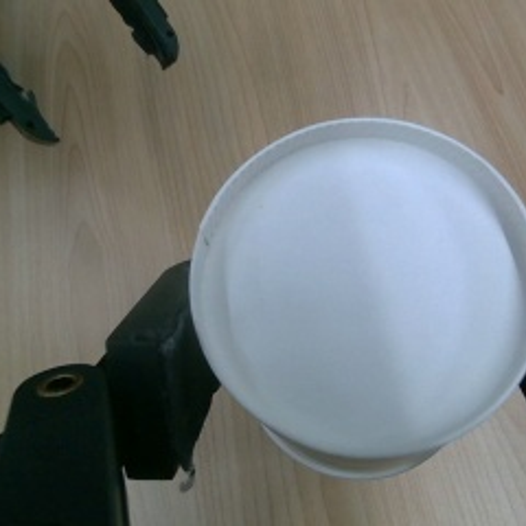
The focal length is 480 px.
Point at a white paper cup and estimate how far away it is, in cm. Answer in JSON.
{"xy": [367, 286], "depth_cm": 7.8}
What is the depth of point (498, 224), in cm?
8.1
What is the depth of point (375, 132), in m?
0.084
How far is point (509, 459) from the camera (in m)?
0.246
